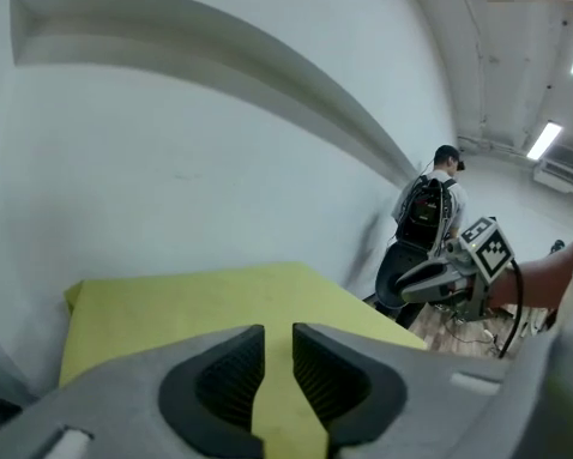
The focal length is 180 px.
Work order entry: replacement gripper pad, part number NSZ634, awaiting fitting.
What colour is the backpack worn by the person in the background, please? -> The backpack is mostly black.
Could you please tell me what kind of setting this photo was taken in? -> An indoor room with white walls
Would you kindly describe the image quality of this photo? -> Slightly soft, with wide-angle distortion
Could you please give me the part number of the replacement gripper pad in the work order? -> The part number of the replacement gripper pad is NSZ634.
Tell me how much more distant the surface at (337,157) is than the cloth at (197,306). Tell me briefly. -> The range offset of the surface at (337,157) beyond the cloth at (197,306) is 47.5 centimetres.
